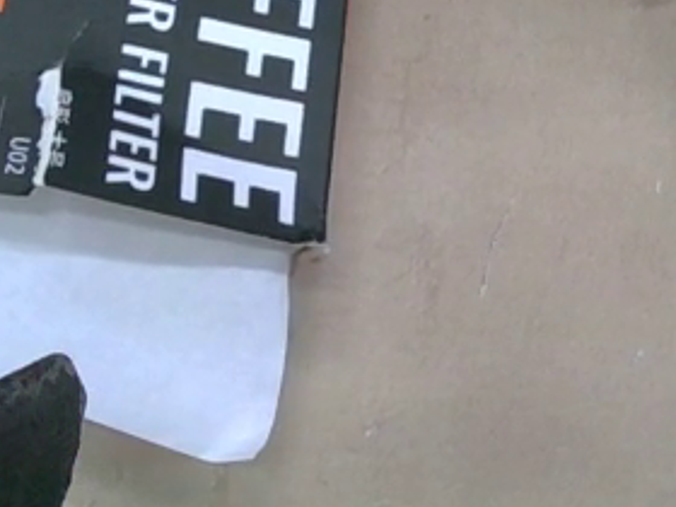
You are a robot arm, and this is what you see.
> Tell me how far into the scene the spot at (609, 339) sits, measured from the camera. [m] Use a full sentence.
The spot at (609, 339) lies at roughly 0.318 metres from the camera.
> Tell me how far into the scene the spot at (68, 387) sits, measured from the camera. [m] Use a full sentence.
The spot at (68, 387) lies at roughly 0.145 metres from the camera.
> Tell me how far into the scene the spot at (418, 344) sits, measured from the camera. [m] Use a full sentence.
The spot at (418, 344) lies at roughly 0.299 metres from the camera.
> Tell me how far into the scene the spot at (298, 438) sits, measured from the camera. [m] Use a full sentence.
The spot at (298, 438) lies at roughly 0.283 metres from the camera.
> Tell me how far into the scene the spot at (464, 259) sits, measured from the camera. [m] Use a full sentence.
The spot at (464, 259) lies at roughly 0.309 metres from the camera.
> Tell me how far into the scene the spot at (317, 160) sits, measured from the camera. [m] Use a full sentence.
The spot at (317, 160) lies at roughly 0.246 metres from the camera.
